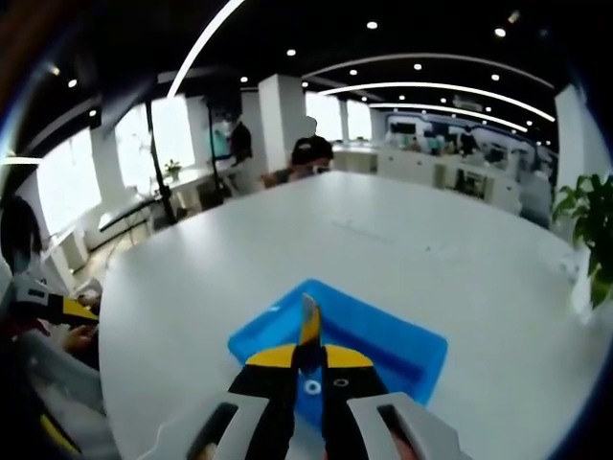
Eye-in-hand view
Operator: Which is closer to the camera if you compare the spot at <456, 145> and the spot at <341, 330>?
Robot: The spot at <341, 330>
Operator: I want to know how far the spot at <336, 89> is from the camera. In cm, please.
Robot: 394.2 centimetres
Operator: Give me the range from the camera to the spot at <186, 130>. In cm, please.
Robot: 302.5 centimetres
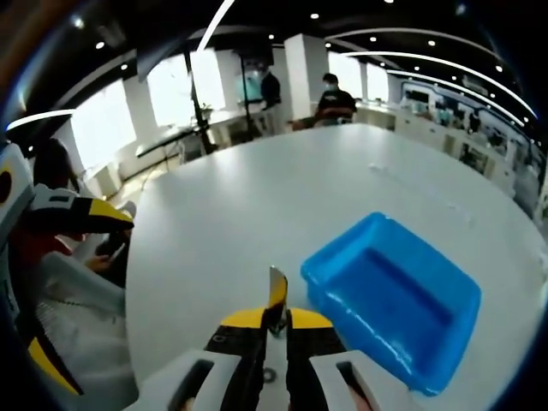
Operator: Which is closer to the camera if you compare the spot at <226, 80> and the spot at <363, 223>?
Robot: The spot at <363, 223>
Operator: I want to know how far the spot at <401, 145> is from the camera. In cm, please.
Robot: 56.9 centimetres
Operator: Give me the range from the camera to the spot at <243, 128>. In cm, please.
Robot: 227.8 centimetres
